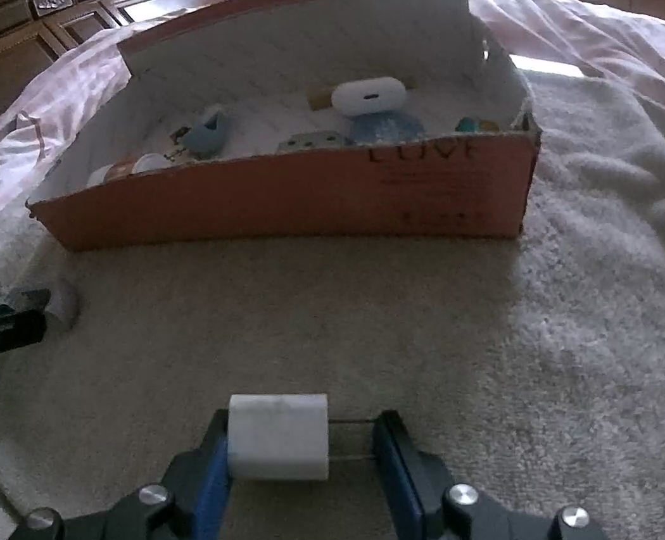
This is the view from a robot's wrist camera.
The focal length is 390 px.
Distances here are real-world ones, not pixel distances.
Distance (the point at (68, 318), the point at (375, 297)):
16 cm
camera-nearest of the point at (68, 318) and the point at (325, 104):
The point at (68, 318)
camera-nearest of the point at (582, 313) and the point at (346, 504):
The point at (346, 504)
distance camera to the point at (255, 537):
10 cm
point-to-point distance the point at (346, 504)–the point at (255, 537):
3 cm
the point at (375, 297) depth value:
15 cm
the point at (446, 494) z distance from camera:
7 cm
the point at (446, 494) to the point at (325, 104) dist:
25 cm
